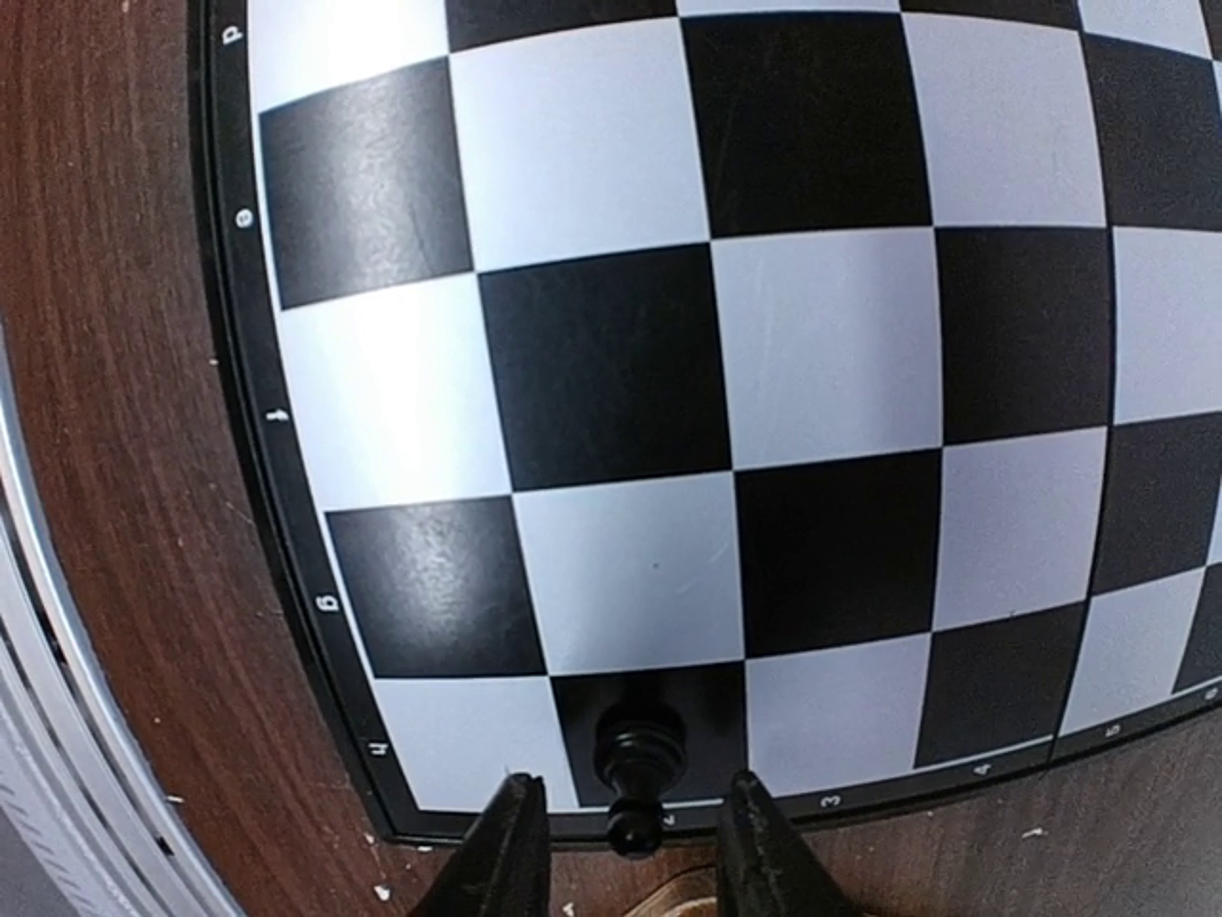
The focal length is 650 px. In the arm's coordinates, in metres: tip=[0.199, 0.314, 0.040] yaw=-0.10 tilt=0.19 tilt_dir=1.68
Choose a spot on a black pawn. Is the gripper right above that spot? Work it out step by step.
Black pawn: pixel (638, 749)
Where the gripper would land: (631, 801)
Offset right in the picture ≈ 0.000 m
Offset up in the picture ≈ 0.006 m
Picture right, in the arm's axes = (cos(yaw), sin(yaw)) = (cos(-0.10), sin(-0.10)) = (0.995, -0.100)
Picture up, in the arm's axes = (-sin(yaw), cos(yaw)) = (0.100, 0.995)
Move = offset right × picture right + offset up × picture up = 0.000 × (0.995, -0.100) + 0.006 × (0.100, 0.995) = (0.001, 0.006) m
New position = tip + move = (0.199, 0.314) + (0.001, 0.006) = (0.200, 0.320) m
Distance to move = √(0.001² + 0.006²) = 0.006 m
Lined up (within 0.02 m)? 0.006 < 0.02, so yes
